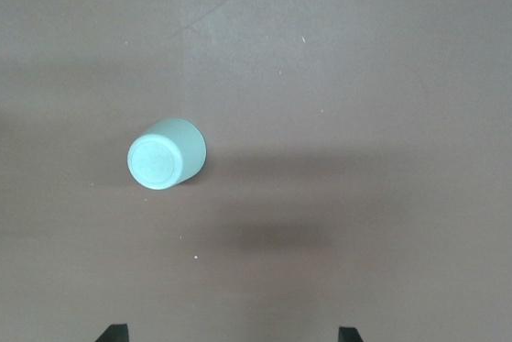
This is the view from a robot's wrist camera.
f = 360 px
1. How far do you have to raise or lower the gripper, in its own frame, to point straight at the light blue cup?
(A) down: 8.9 cm (B) up: 8.9 cm
(B) up: 8.9 cm
2. How far must I push the gripper forward so the fingertips line up with the light blue cup?
(A) 19.6 cm (B) 2.6 cm (C) 5.1 cm (D) 10.0 cm
(A) 19.6 cm
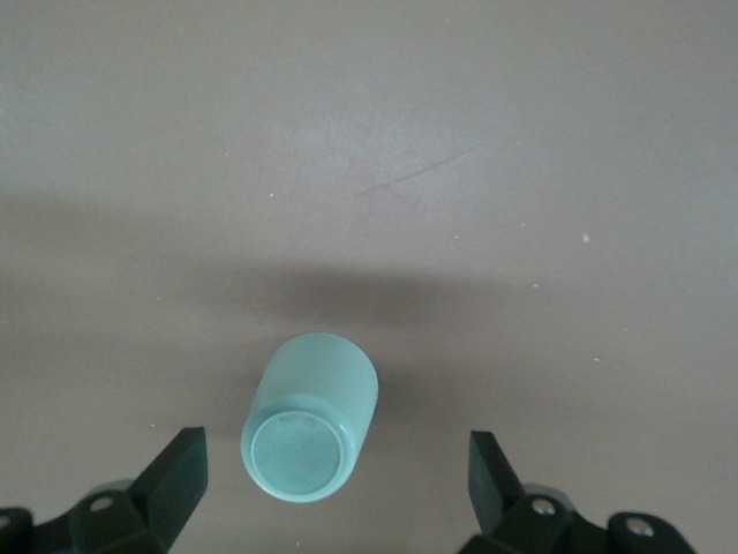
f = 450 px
3. How far must I push the gripper forward so the fingertips line up with the light blue cup?
(A) 4.4 cm (B) 6.5 cm
(A) 4.4 cm
